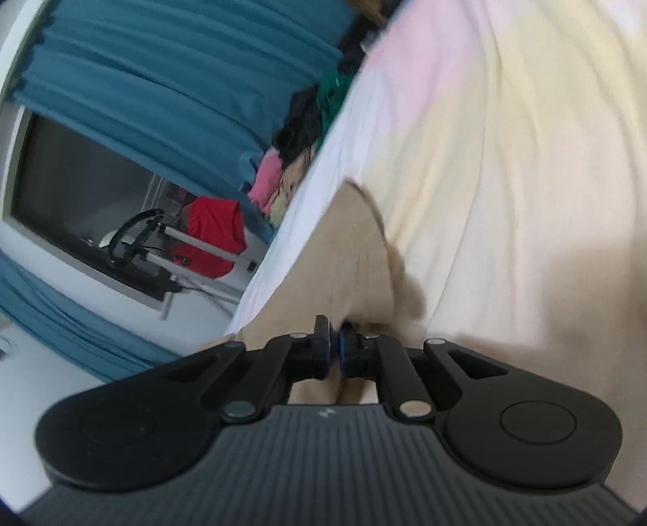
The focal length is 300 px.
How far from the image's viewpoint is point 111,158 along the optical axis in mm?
1293

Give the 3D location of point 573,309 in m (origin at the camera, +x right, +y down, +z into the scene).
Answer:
(0.082, 0.019, 0.074)

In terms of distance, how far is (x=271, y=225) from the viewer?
4.092 feet

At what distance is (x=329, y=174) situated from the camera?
1.072ft

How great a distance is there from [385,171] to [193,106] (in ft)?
4.234

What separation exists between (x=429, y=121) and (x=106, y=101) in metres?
1.534

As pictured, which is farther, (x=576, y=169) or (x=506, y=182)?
(x=506, y=182)

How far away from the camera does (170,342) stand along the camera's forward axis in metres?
1.620

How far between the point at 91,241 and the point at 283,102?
1.407m

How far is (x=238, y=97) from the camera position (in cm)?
121.2

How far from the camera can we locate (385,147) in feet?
0.784

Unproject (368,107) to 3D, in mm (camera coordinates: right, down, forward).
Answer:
(44, -156, 298)

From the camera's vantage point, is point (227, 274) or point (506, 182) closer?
point (506, 182)

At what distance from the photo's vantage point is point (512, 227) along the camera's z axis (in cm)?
10.9

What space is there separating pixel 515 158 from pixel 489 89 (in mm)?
63

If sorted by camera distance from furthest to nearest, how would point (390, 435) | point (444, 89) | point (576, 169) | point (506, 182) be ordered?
1. point (444, 89)
2. point (506, 182)
3. point (576, 169)
4. point (390, 435)

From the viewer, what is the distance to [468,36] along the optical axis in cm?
17.9
